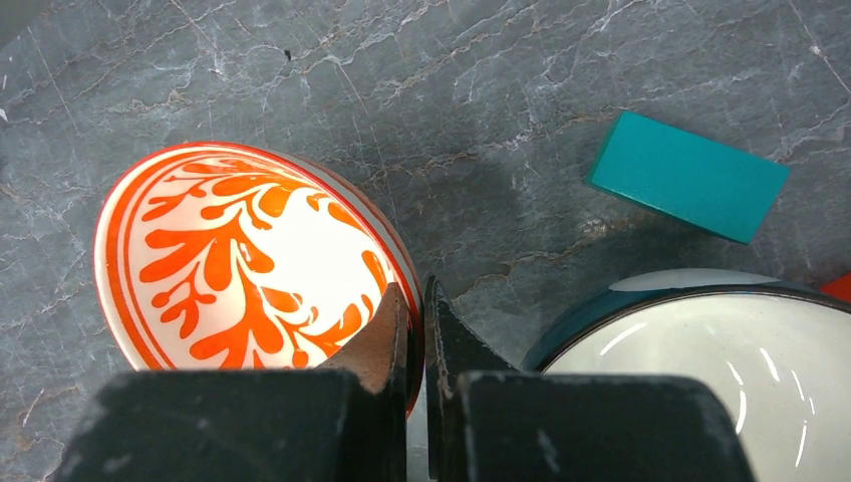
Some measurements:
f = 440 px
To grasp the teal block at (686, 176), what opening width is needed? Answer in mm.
24 mm

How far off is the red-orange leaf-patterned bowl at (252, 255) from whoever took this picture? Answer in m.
0.174 m

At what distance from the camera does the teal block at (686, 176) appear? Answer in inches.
5.2 in

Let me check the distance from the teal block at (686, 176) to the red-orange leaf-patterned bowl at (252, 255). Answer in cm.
15.7 cm

